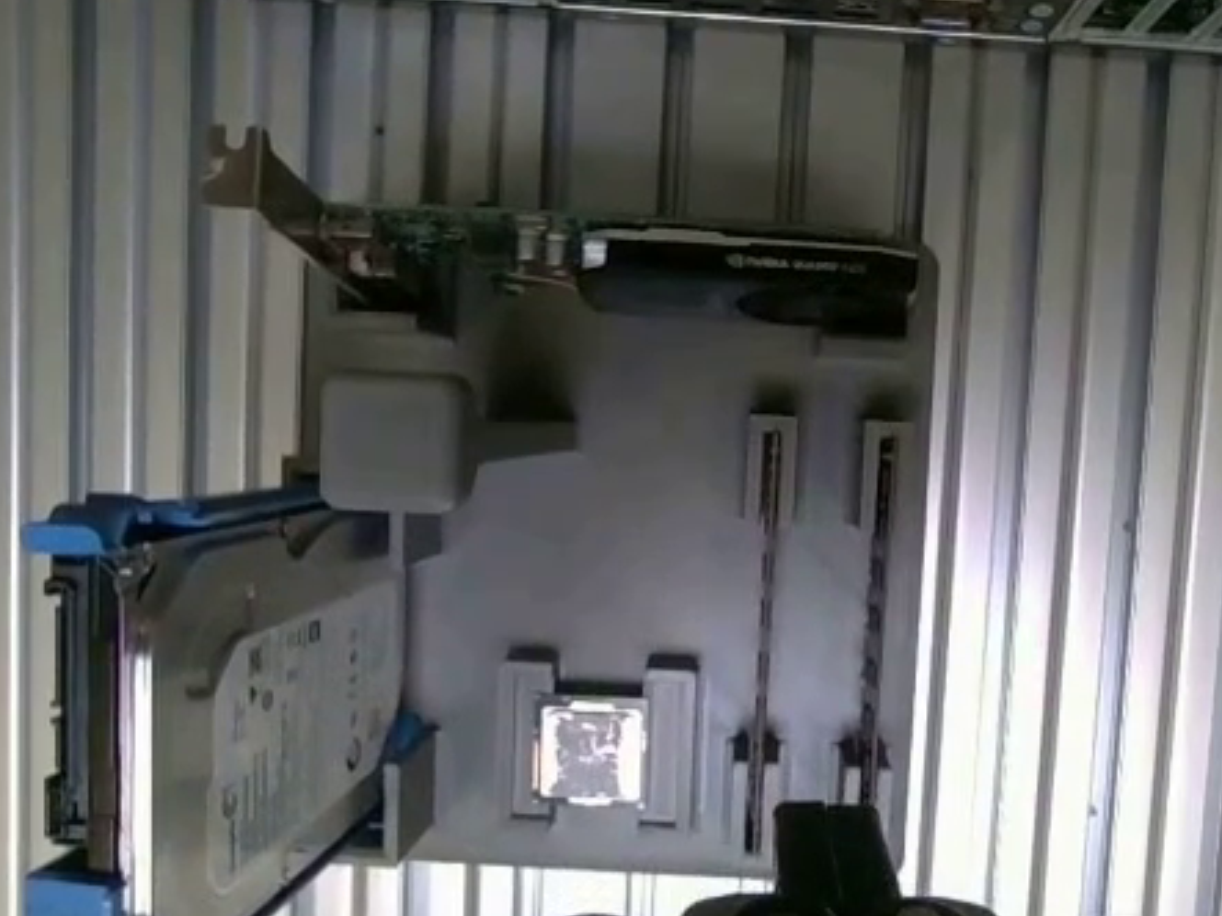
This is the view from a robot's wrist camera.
1. Where should a text box go to avoid covering the twin stick @ x=873, y=611, left or right?
left
2. Would the twin stick @ x=873, y=611 survive a crop that discards the left half of the image?
yes
3. Hauling the grey fixture @ x=638, y=517 over to the hard drive @ x=224, y=738, which side of the grey fixture @ x=638, y=517 is the leading side, left or right?
left
4. Suppose the hard drive @ x=224, y=738 is rotated so it points at the ram @ x=765, y=611. Does it then point left or right in the camera's view?
right
